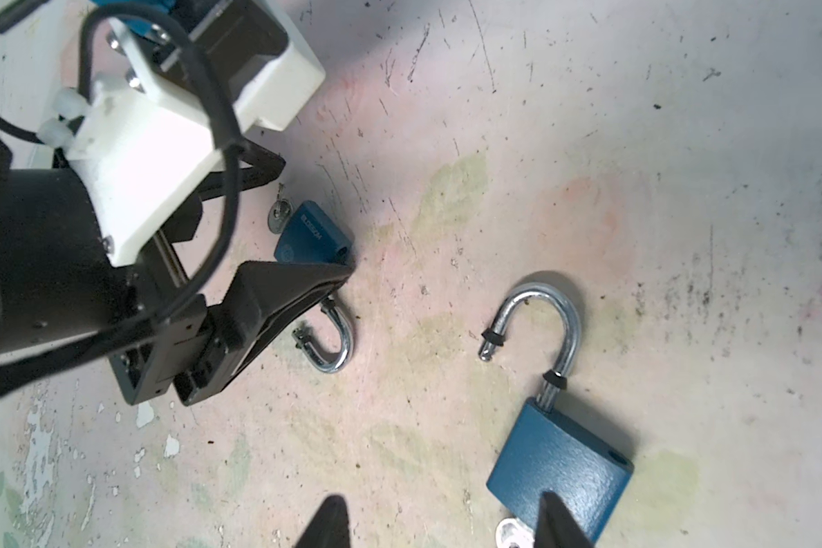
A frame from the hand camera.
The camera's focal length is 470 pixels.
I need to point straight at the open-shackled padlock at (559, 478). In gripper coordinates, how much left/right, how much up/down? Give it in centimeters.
right: 4.9 cm, down: 6.4 cm
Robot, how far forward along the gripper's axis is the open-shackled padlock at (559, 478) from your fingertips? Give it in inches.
2.4 in
